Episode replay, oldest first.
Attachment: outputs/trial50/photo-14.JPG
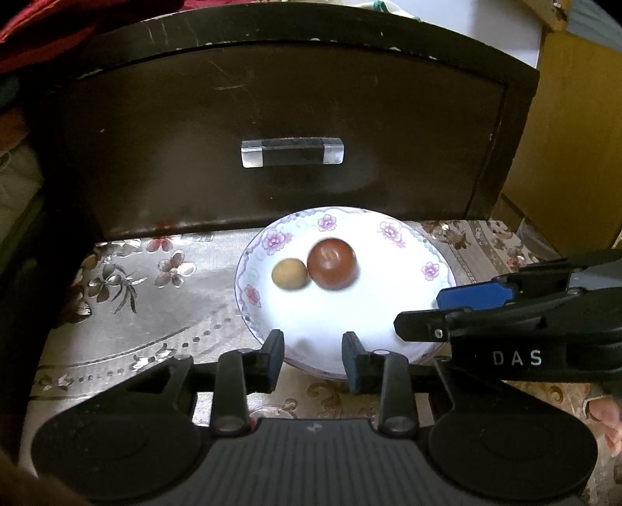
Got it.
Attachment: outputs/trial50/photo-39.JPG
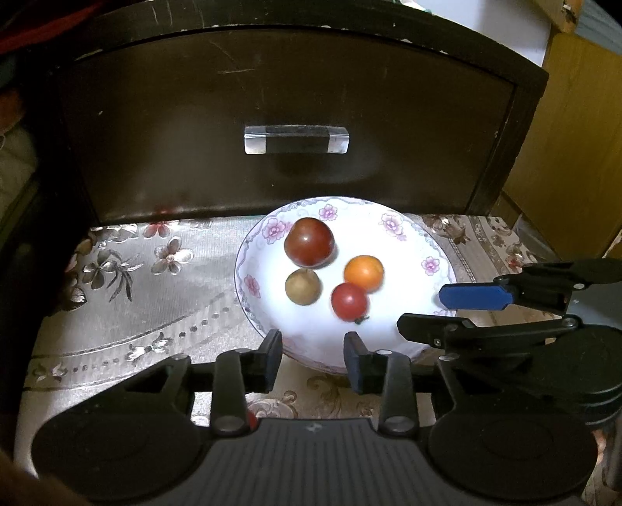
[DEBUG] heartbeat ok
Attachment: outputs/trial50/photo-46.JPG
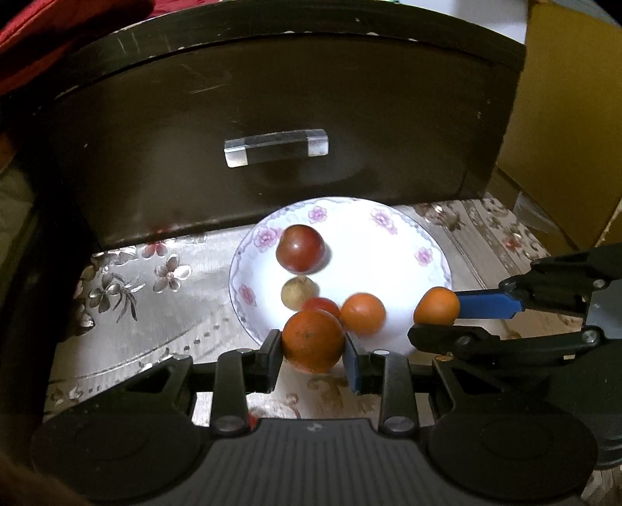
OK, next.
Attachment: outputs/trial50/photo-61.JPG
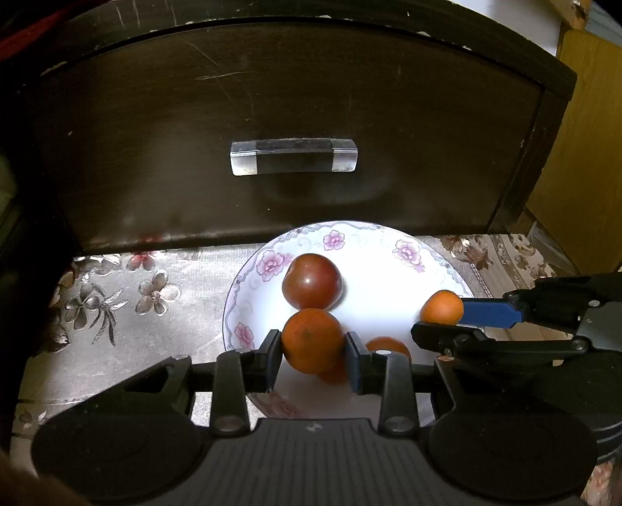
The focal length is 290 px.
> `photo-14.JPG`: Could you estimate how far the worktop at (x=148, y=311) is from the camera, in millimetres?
228
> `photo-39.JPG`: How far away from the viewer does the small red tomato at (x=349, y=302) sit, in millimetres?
209
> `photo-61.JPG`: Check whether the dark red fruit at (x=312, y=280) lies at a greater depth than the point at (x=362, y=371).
yes
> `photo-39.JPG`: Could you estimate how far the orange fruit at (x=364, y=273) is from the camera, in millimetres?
227
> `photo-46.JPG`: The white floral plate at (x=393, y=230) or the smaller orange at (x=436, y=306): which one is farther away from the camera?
white floral plate
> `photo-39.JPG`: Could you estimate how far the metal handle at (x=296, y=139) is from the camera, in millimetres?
224
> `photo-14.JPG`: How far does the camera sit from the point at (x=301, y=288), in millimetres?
247
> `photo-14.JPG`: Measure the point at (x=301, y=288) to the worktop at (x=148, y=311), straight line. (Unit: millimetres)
141
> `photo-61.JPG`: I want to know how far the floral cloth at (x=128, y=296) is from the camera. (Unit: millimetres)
214
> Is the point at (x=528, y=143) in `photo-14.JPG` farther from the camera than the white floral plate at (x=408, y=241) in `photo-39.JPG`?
yes
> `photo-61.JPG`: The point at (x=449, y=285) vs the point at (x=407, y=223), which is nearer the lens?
point at (x=449, y=285)
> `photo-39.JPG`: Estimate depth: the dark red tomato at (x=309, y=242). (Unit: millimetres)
230
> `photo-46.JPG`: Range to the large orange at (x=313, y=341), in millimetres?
134
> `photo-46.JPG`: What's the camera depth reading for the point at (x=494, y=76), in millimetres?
206
